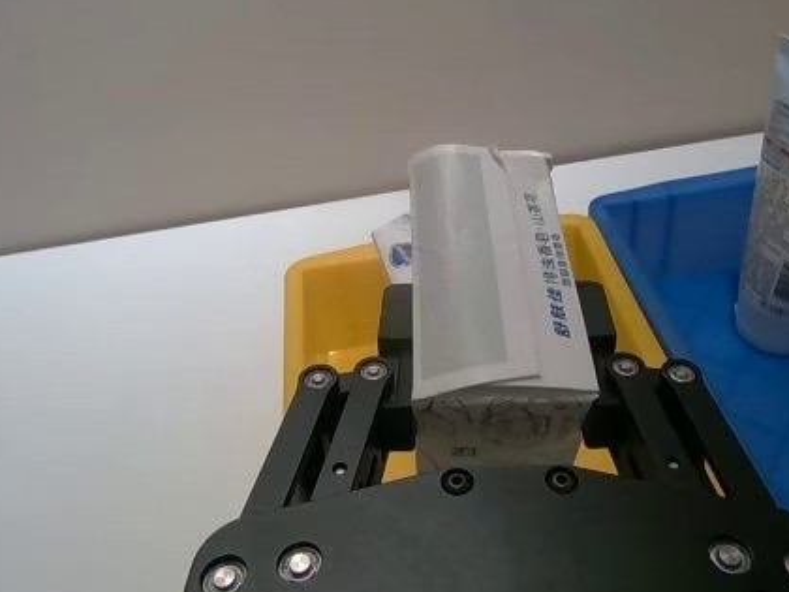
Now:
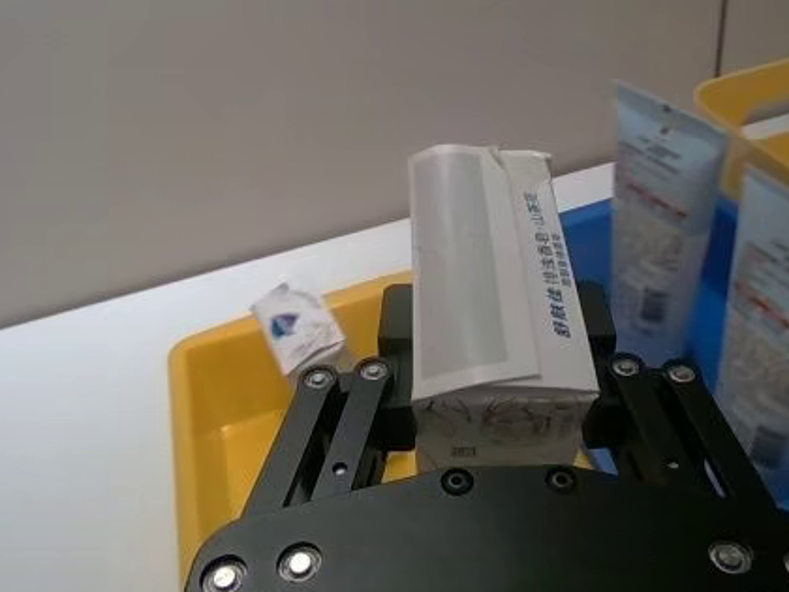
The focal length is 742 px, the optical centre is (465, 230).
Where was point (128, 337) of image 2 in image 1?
[248, 255]
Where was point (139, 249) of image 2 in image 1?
[266, 171]
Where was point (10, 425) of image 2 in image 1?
[134, 324]
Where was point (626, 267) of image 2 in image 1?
[765, 239]
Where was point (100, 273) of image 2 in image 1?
[227, 191]
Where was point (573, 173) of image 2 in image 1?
[708, 141]
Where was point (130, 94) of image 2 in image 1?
[273, 15]
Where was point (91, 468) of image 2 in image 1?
[204, 374]
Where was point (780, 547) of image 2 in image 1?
on the gripper
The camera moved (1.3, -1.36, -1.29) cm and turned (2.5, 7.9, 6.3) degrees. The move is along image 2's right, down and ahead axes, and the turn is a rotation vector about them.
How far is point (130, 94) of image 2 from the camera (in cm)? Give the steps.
In image 1: (273, 15)
Lens distortion: small
Without the rotation = (273, 15) rotated by (-2.5, -7.9, -6.3) degrees = (140, 69)
Parallax in y = 69 - 94 = -25 px
Pixels from centre = 69 - 230 = -161 px
Depth = (focal length * move down - pixels from centre * move ahead) / parallax = (742 * (-1.36) - (-161) * (-1.29)) / (-25) = (-1009.12 - 207.69) / (-25) = -1216.81 / (-25) = 48.7 cm
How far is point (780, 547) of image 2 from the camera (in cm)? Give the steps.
In image 1: it moves with the camera, so can't triangulate
Depth by eye: about 10.1 cm
